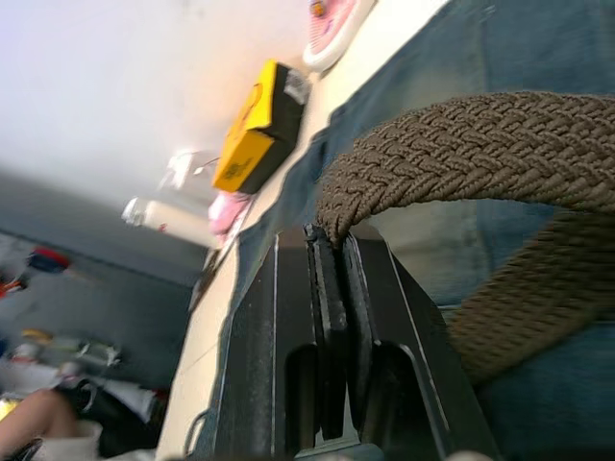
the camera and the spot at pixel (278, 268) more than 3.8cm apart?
yep
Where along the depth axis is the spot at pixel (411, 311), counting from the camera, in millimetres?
It's about 63mm away.
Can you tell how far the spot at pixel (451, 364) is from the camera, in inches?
It's about 2.3in away.
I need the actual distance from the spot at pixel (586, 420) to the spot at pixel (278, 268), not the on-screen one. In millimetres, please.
101mm or so.
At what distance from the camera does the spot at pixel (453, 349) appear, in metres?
Maybe 0.060m.
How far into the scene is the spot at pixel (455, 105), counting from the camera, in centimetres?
I'd say 7.7cm.
